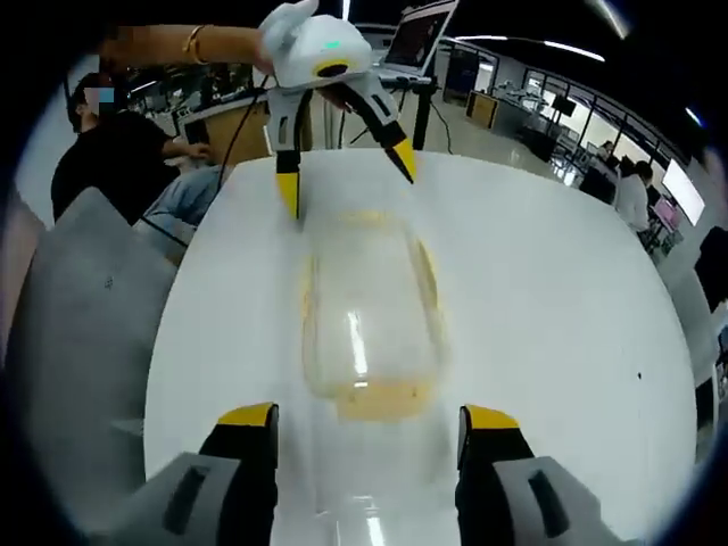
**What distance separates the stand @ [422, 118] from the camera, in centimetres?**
The distance between the lens and the stand @ [422, 118] is 55.5 centimetres.

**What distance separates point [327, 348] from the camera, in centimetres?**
The distance between the lens and point [327, 348] is 17.7 centimetres.

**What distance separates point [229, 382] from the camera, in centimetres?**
The distance between the lens and point [229, 382] is 15.4 centimetres.

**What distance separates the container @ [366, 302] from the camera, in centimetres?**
The distance between the lens and the container @ [366, 302] is 20.2 centimetres.

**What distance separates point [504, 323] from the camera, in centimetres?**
The distance between the lens and point [504, 323] is 19.5 centimetres.

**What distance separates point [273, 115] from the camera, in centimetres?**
The distance between the lens and point [273, 115] is 16.1 centimetres.

